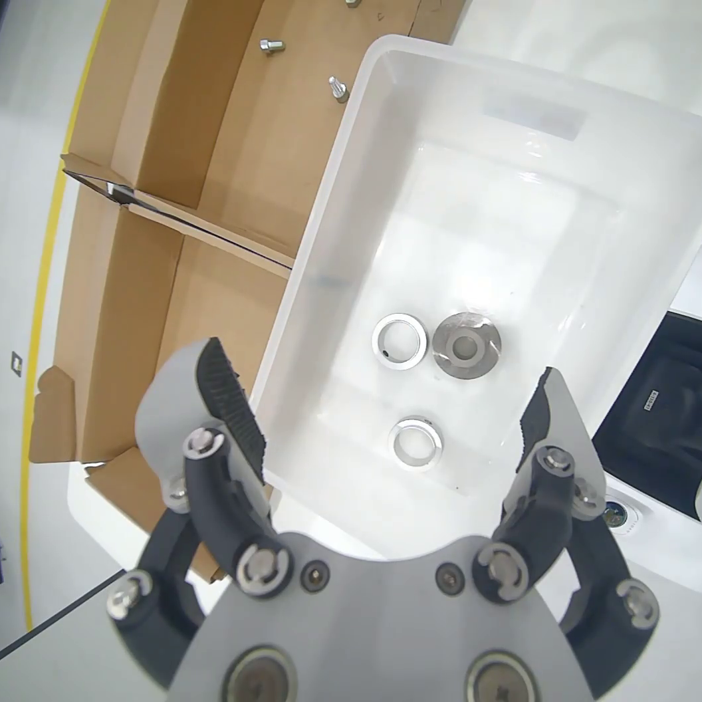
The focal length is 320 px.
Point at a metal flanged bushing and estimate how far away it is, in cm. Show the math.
Location: (465, 342)
Endpoints: (432, 346), (500, 346)
Span in the image = 500 - 432 = 68 px
True span: about 5.4 cm
Depth = focal length * true span / span in the image = 320 * 5.4 / 68 = 25.4 cm
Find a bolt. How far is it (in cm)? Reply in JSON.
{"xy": [270, 47], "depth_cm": 28.2}
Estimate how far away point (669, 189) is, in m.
0.176
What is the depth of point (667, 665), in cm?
66.2
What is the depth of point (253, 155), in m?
0.312
